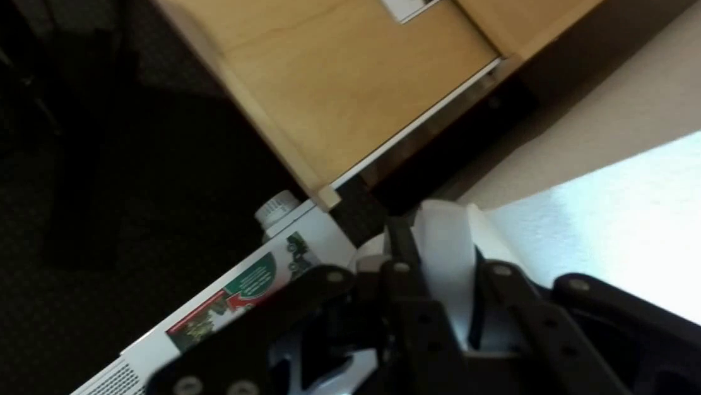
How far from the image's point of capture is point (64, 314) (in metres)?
1.10

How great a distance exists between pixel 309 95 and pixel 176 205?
2.566 ft

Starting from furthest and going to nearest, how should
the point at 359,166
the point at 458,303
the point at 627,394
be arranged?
the point at 359,166
the point at 458,303
the point at 627,394

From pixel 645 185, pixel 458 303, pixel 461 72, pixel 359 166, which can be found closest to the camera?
pixel 458 303

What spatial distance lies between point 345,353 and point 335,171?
428 mm

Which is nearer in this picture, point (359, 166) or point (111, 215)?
point (359, 166)

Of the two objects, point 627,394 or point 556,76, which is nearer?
point 627,394

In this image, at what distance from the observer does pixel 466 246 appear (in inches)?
5.59

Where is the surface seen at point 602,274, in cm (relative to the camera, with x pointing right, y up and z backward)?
(22.6, -6.9, -41.7)

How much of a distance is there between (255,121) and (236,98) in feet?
0.12

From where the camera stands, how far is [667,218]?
1.093 ft

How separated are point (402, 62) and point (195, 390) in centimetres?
57.0

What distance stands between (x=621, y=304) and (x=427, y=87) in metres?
0.52

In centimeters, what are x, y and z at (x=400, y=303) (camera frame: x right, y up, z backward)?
(1.1, -2.4, -10.4)

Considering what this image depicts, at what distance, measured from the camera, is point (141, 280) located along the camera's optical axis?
116.2cm

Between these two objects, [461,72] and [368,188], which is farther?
[368,188]

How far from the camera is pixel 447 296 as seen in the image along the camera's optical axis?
13.2 centimetres

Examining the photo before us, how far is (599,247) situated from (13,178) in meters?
1.28

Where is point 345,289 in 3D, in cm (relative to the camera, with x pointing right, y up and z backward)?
(-0.1, -2.3, -11.5)

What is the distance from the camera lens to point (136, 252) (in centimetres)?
117.1

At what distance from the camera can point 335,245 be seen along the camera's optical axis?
607 millimetres

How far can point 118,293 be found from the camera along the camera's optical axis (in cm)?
114.4

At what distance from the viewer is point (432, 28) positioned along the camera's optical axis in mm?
629
